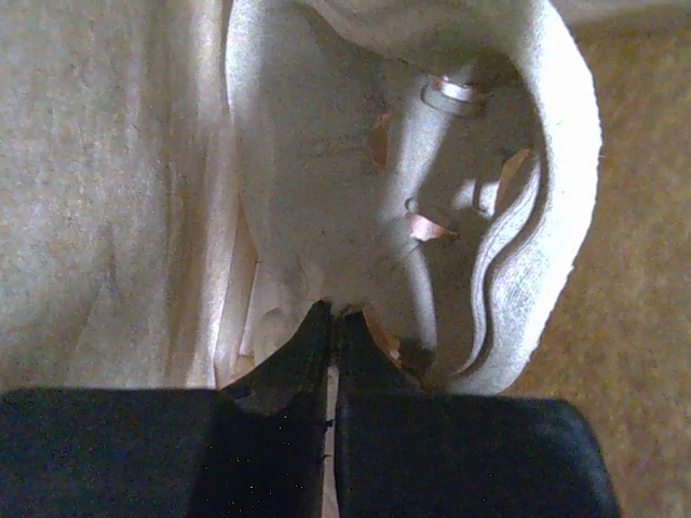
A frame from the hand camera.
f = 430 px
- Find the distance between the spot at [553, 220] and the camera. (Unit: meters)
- Roughly 0.097 meters from the viewpoint.
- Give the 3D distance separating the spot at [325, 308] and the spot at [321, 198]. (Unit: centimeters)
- 4.4 centimeters
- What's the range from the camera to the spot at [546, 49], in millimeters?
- The spot at [546, 49] sits about 87 millimeters away.
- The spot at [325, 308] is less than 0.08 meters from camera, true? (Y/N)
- N
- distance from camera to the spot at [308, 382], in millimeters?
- Maybe 79 millimeters.
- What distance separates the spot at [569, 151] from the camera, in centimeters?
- Somewhere near 9.3 centimeters.
